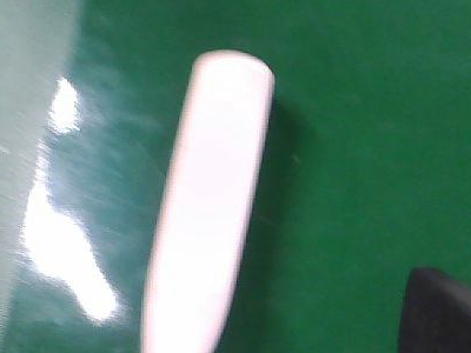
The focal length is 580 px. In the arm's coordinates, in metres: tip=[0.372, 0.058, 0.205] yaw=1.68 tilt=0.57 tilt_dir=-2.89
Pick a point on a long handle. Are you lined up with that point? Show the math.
Long handle: pixel (210, 188)
Going straight down, the gripper lands at: (214, 295)
Offset right in the picture: about -0.003 m
Offset up in the picture: about 0.048 m
Picture right, in the arm's axes = (cos(yaw), sin(yaw)) = (cos(1.68), sin(1.68)) = (-0.109, 0.994)
Picture up, in the arm's axes = (-sin(yaw), cos(yaw)) = (-0.994, -0.109)
Move = offset right * picture right + offset up * picture up = -0.003 * (-0.109, 0.994) + 0.048 * (-0.994, -0.109) = (-0.047, -0.008) m
Goal = tip + move = (0.372, 0.058) + (-0.047, -0.008) = (0.325, 0.050) m
Length of the move = sqrt((-0.047)^2 + (-0.008)^2) = 0.048 m
Lined up (within 0.02 m)? 0.048 >= 0.02, so no
